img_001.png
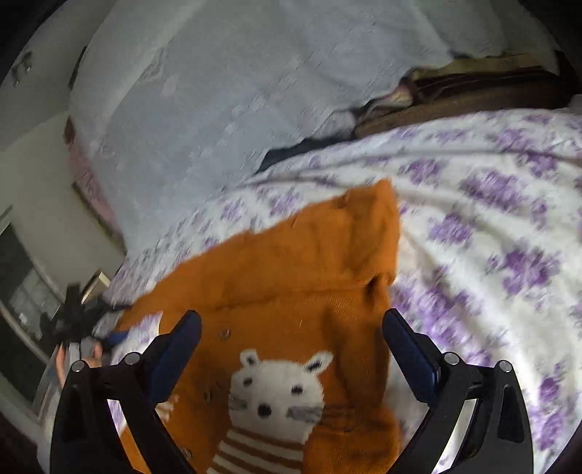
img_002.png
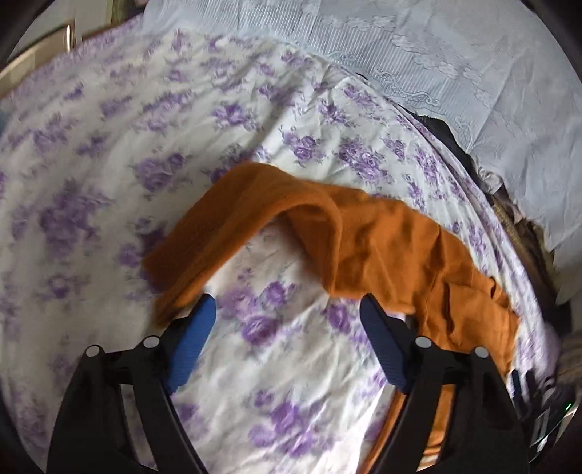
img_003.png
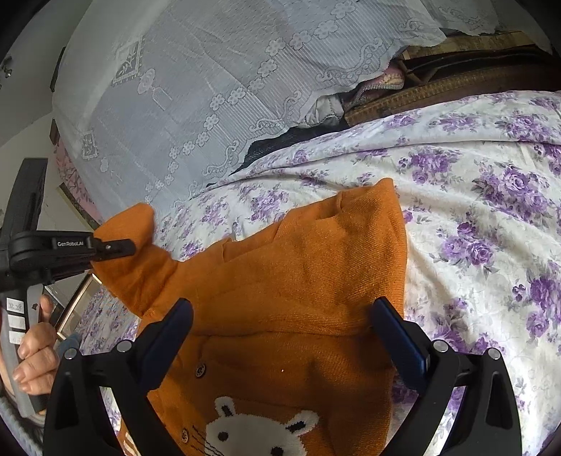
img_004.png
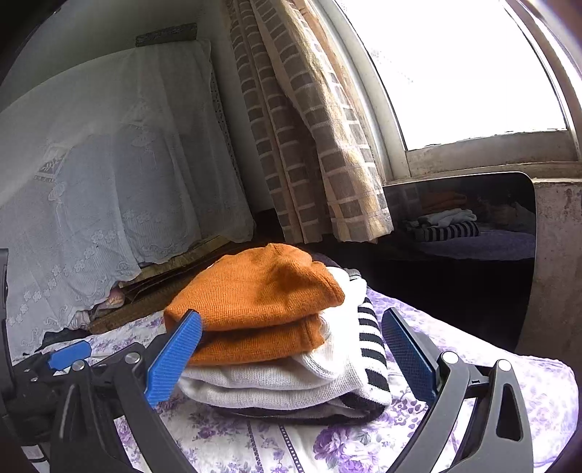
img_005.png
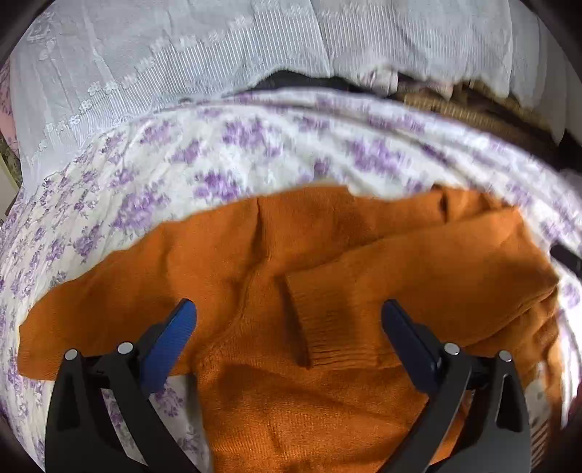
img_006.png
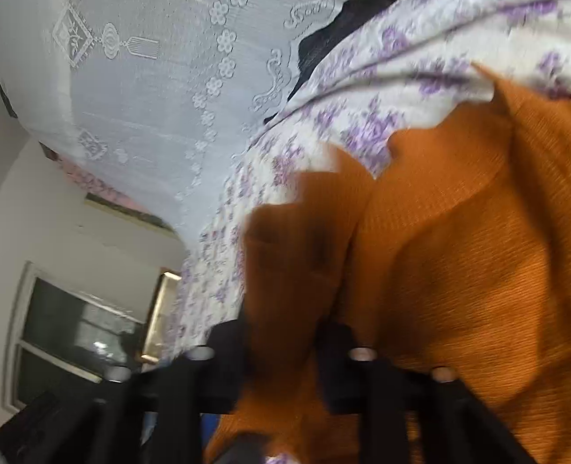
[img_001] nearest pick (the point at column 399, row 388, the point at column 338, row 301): point at column 399, row 388
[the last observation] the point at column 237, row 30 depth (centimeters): 38
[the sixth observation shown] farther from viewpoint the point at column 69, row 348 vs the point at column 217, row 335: point at column 69, row 348
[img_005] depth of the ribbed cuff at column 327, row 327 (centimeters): 12
